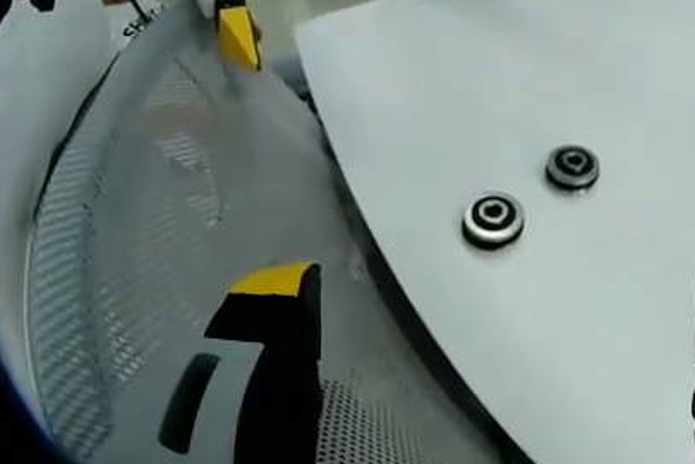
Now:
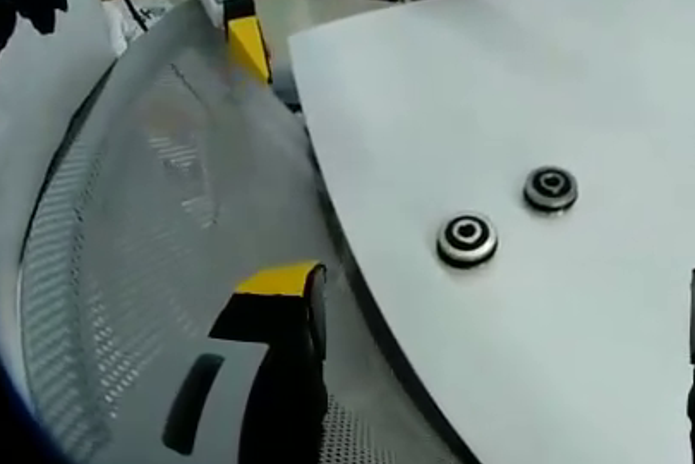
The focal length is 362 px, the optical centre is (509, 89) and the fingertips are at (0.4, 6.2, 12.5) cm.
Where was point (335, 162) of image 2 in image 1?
[350, 150]
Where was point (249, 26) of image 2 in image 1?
[239, 15]
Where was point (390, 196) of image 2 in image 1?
[410, 181]
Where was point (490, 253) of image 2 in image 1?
[517, 233]
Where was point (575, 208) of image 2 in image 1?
[597, 187]
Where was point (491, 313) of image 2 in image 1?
[519, 296]
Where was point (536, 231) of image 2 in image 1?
[560, 210]
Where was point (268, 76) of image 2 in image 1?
[257, 63]
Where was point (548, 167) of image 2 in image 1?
[569, 146]
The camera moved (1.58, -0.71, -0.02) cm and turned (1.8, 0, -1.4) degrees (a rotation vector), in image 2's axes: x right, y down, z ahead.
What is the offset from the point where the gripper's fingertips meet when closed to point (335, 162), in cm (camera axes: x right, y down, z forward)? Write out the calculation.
Same point in image 1: (350, 150)
Lens distortion: too large to triangulate
Depth by eye: about 31.1 cm
Right of the camera: about -16.5 cm
Down from the camera: about 6.9 cm
From the fingertips = (right, down, depth) - fingertips = (-16.5, 6.9, 31.1) - (0.4, 6.2, 12.5) = (-16.9, 0.7, 18.6) cm
Would the fingertips close on that exact spot? no
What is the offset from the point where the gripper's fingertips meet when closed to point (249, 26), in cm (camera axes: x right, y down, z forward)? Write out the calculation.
Same point in image 1: (239, 15)
Lens distortion: too large to triangulate
Depth by eye: about 19.3 cm
Right of the camera: about -17.3 cm
Down from the camera: about -4.2 cm
From the fingertips = (right, down, depth) - fingertips = (-17.3, -4.2, 19.3) - (0.4, 6.2, 12.5) = (-17.7, -10.4, 6.8) cm
Would the fingertips close on that exact spot? no
